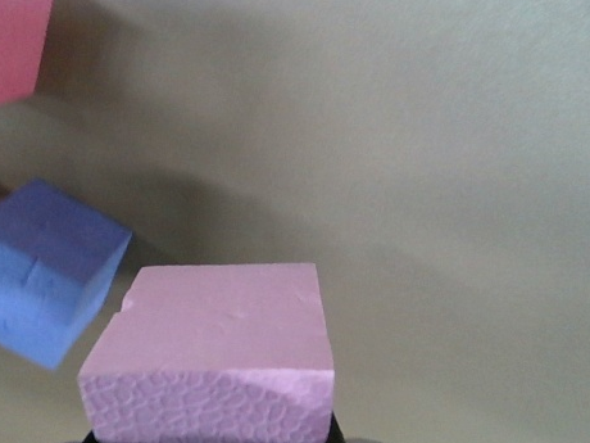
(1) I want to know how far the pale pink block at pixel <213, 361> is from the camera. Give it in centimeters.
Solution: It's roughly 11.1cm from the lens.
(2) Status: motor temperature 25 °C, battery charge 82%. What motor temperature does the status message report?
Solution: The motor temperature is reported as 25 °C.
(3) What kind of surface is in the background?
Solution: A plain, smooth greyish-beige surface
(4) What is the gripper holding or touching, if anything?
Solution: A pale pink block
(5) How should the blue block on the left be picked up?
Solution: Grip it gently on two opposite sides so that its surface isn't dented.
(6) The surface at <570, 247> closer than 45cm to the lens? Answer yes or no.
Solution: Yes
